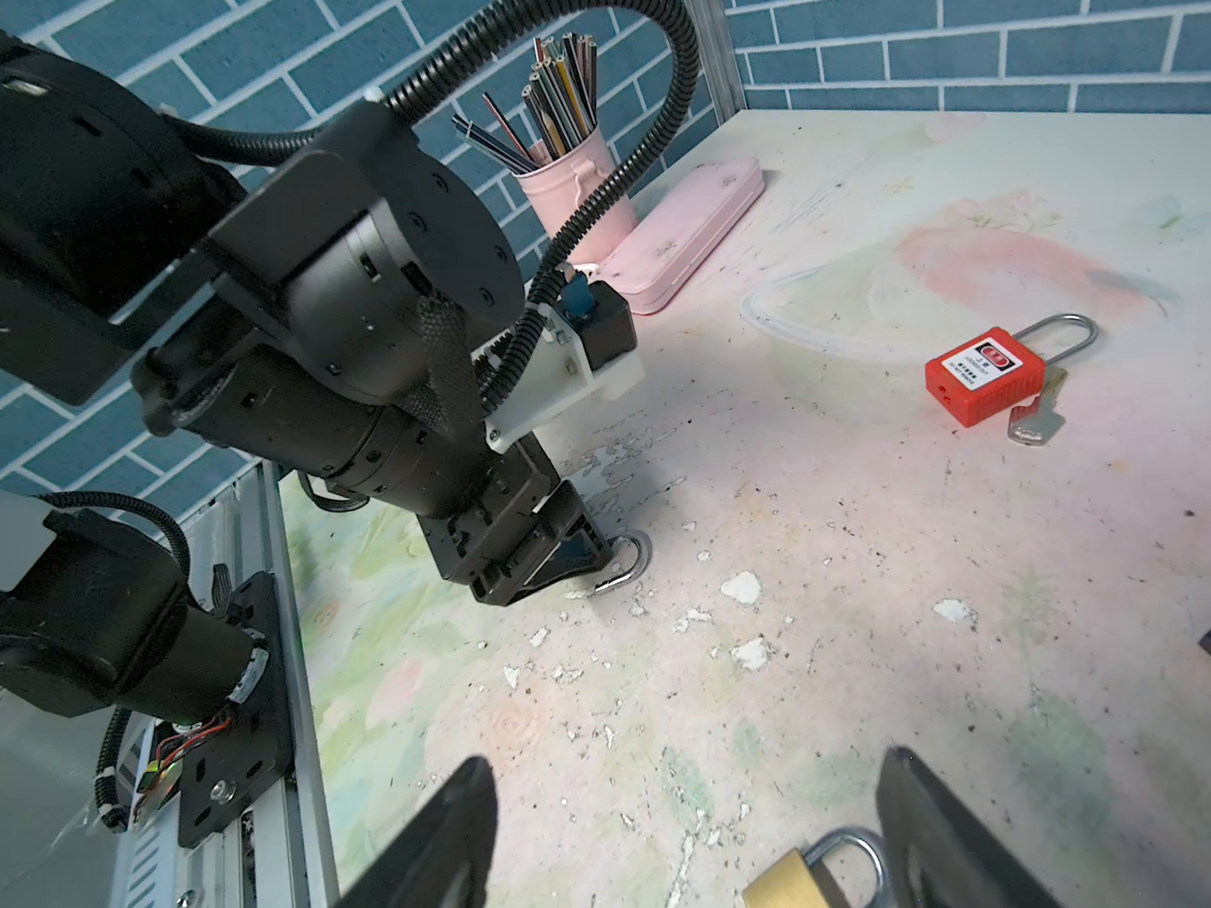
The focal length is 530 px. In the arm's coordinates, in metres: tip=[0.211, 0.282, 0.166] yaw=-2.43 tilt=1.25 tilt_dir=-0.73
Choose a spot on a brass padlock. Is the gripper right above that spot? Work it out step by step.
Brass padlock: at (784, 897)
Spot straight below the gripper: (816, 898)
Error right in the picture ≈ -0.012 m
Error up in the picture ≈ 0.001 m
Picture right, in the arm's axes = (cos(yaw), sin(yaw)) = (cos(-2.43), sin(-2.43)) = (-0.757, -0.653)
Picture up, in the arm's axes = (-sin(yaw), cos(yaw)) = (0.653, -0.757)
Move = error right × picture right + error up × picture up = -0.012 × (-0.757, -0.653) + 0.001 × (0.653, -0.757) = (0.010, 0.007) m
Target = tip + move = (0.211, 0.282) + (0.010, 0.007) = (0.221, 0.289) m
Length of the move = √(0.010² + 0.007²) = 0.012 m
Lined up (within 0.02 m)? 0.012 < 0.02, so yes
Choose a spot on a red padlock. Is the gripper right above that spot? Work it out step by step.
Red padlock: at (989, 375)
Spot straight below the gripper: (816, 898)
Error right in the picture ≈ 0.134 m
Error up in the picture ≈ 0.204 m
Picture right, in the arm's axes = (cos(yaw), sin(yaw)) = (cos(-2.43), sin(-2.43)) = (-0.757, -0.653)
Picture up, in the arm's axes = (-sin(yaw), cos(yaw)) = (0.653, -0.757)
Move = error right × picture right + error up × picture up = 0.134 × (-0.757, -0.653) + 0.204 × (0.653, -0.757) = (0.032, -0.242) m
Target = tip + move = (0.211, 0.282) + (0.032, -0.242) = (0.243, 0.040) m
Length of the move = √(0.032² + (-0.242)²) = 0.244 m
Lined up (within 0.02 m)? 0.244 ≥ 0.02, so no
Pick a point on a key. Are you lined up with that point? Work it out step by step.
Key: at (1037, 421)
Spot straight below the gripper: (816, 898)
Error right in the picture ≈ 0.151 m
Error up in the picture ≈ 0.184 m
Picture right, in the arm's axes = (cos(yaw), sin(yaw)) = (cos(-2.43), sin(-2.43)) = (-0.757, -0.653)
Picture up, in the arm's axes = (-sin(yaw), cos(yaw)) = (0.653, -0.757)
Move = error right × picture right + error up × picture up = 0.151 × (-0.757, -0.653) + 0.184 × (0.653, -0.757) = (0.006, -0.238) m
Target = tip + move = (0.211, 0.282) + (0.006, -0.238) = (0.217, 0.044) m
Length of the move = √(0.006² + (-0.238)²) = 0.238 m
Lined up (within 0.02 m)? 0.238 ≥ 0.02, so no
